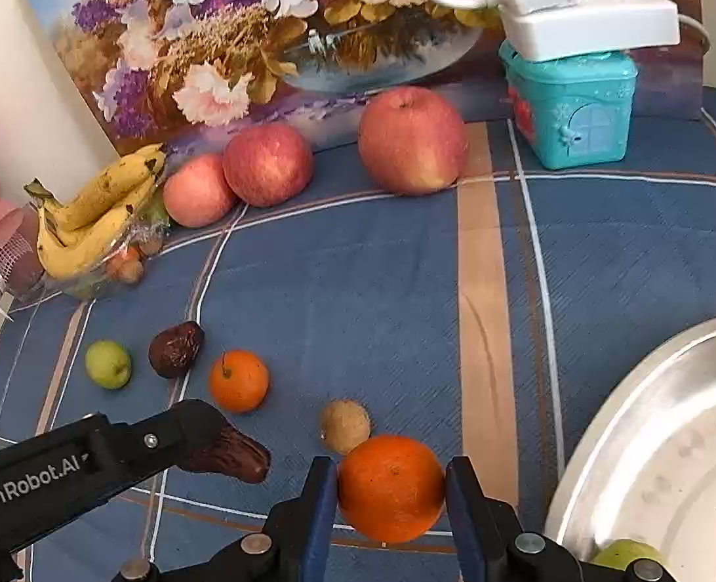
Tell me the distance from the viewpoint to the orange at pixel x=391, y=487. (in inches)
about 4.3 inches
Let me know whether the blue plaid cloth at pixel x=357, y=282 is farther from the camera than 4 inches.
yes
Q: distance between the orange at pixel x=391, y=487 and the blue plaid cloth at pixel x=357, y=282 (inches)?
about 6.0 inches
